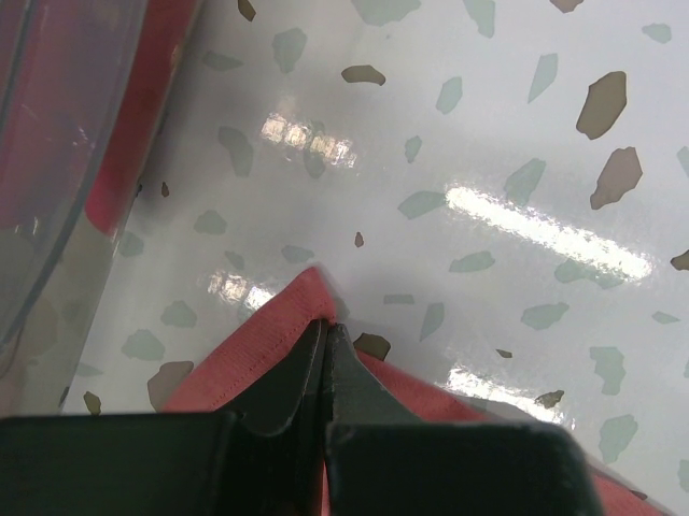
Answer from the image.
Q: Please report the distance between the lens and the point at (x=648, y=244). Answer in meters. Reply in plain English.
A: The z-distance from the camera to the point at (x=648, y=244) is 0.134 meters.
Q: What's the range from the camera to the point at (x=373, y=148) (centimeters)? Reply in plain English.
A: The depth of the point at (x=373, y=148) is 14.0 centimeters.
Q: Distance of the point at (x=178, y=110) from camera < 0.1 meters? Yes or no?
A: No.
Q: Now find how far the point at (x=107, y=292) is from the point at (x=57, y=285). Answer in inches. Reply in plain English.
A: As the crow flies, the point at (x=57, y=285) to the point at (x=107, y=292) is 0.8 inches.
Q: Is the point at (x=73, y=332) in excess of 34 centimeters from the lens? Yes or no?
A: No.
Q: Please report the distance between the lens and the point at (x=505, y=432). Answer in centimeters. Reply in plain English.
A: Measured from the camera, the point at (x=505, y=432) is 3.3 centimeters away.
